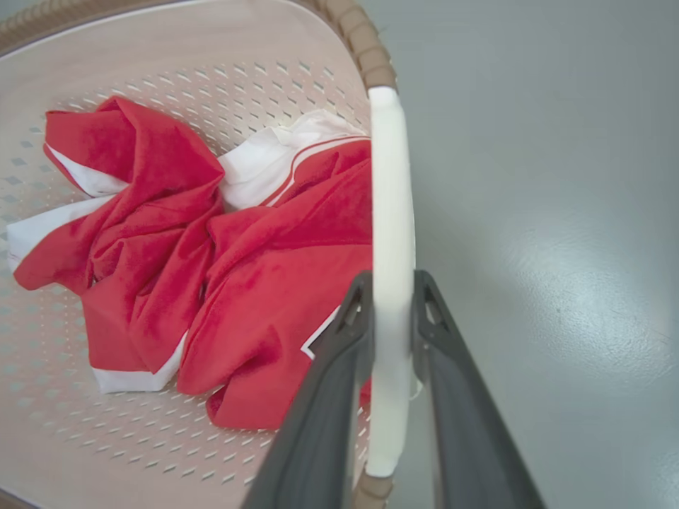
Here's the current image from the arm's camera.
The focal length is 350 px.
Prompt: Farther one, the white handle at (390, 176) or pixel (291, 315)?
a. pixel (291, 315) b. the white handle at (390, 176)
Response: a

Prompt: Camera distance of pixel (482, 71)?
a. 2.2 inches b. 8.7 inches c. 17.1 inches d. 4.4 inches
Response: b

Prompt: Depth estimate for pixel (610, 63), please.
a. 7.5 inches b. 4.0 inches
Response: a

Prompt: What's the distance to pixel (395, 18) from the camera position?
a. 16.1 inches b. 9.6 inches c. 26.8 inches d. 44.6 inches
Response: b

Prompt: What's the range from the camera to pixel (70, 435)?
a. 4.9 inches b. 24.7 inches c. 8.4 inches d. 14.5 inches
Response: c

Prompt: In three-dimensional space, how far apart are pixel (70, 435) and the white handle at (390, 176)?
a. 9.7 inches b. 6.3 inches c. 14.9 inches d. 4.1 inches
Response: a

